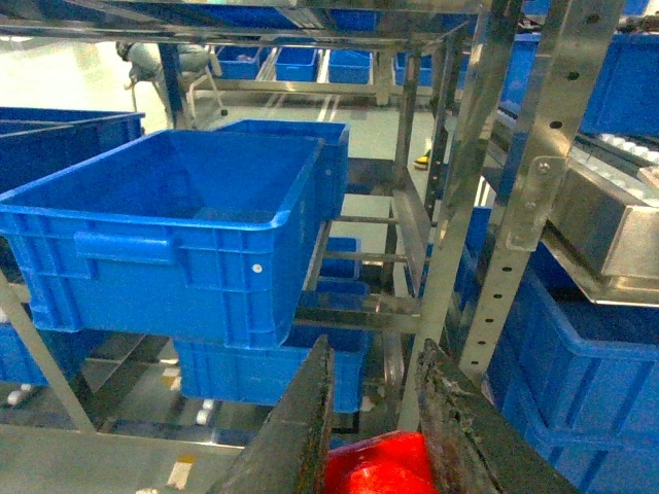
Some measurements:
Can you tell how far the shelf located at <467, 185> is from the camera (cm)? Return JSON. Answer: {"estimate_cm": 48.5}
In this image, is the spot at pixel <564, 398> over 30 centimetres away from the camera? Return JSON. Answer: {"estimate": true}
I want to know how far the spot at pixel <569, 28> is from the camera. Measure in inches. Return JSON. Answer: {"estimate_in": 15.6}
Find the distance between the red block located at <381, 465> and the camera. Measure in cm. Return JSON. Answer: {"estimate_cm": 8.4}
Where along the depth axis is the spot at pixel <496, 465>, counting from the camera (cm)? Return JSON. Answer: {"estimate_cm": 6.3}
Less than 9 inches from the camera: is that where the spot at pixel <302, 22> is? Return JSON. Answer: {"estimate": false}
